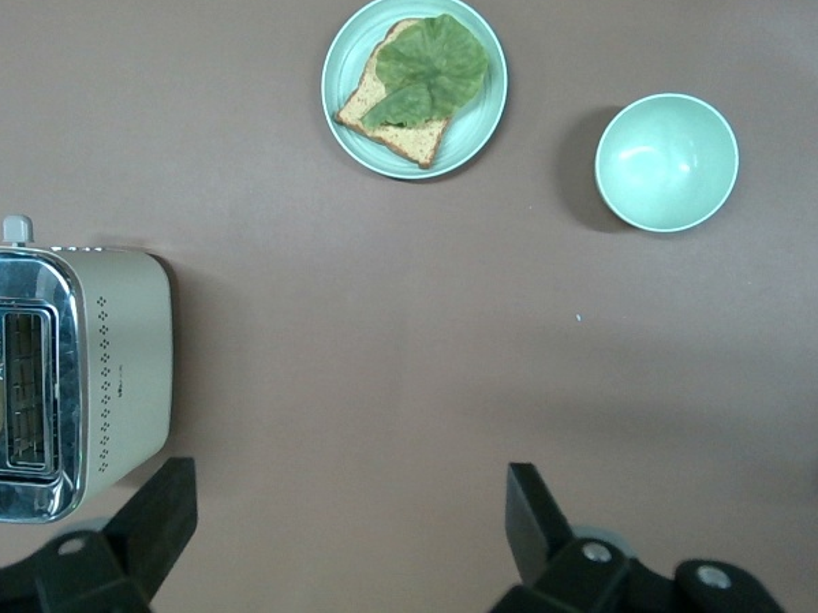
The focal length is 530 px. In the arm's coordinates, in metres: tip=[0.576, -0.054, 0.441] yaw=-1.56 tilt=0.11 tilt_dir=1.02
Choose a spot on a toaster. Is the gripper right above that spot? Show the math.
Toaster: pixel (68, 381)
Where the gripper would land: (415, 334)
Error right in the image ≈ -0.301 m
Error up in the image ≈ -0.022 m
Image right, in the arm's axes = (cos(yaw), sin(yaw)) = (cos(-1.56), sin(-1.56)) = (0.011, -1.000)
Image up, in the arm's axes = (-sin(yaw), cos(yaw)) = (1.000, 0.011)
Move = error right · image right + error up · image up = -0.301 · (0.011, -1.000) + (-0.022) · (1.000, 0.011) = (-0.025, 0.301) m
New position = tip + move = (0.576, -0.054) + (-0.025, 0.301) = (0.551, 0.247) m
Distance to move = √((-0.025)² + 0.301²) = 0.302 m
Lined up (within 0.02 m)? 0.302 ≥ 0.02, so no
